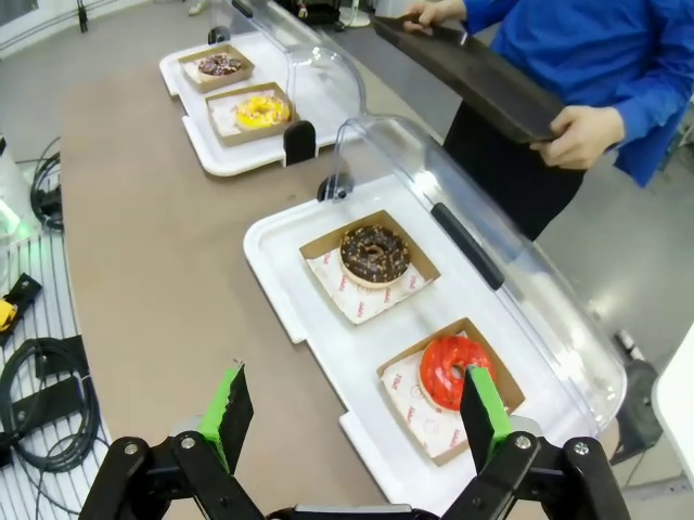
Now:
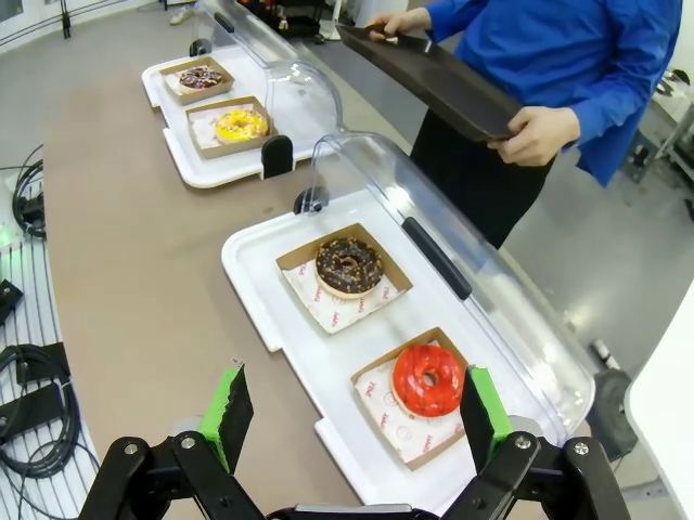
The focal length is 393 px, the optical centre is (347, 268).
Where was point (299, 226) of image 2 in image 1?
[323, 214]
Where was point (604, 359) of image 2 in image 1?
[628, 349]
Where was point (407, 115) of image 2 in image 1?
[430, 101]
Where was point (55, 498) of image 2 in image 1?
[74, 493]
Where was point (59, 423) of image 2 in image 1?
[78, 416]
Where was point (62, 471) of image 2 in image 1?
[81, 465]
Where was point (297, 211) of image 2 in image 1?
[321, 198]
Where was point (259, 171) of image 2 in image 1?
[281, 158]
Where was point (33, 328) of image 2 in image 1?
[52, 322]
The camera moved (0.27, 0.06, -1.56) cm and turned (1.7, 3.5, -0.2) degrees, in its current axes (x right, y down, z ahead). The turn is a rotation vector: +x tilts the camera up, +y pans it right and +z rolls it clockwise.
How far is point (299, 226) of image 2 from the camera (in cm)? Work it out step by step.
Match in image 1: (323, 214)
Lens distortion: small
Without the rotation = (323, 214) rotated by (-1.7, -3.5, 0.2) degrees = (299, 225)
Disparity in y = 225 − 226 = -1 px, too small to triangulate
Depth by eye ≈ 57.7 cm
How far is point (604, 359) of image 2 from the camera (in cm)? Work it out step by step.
Match in image 1: (628, 349)
Lens distortion: too large to triangulate
Depth by eye ≈ 163.9 cm
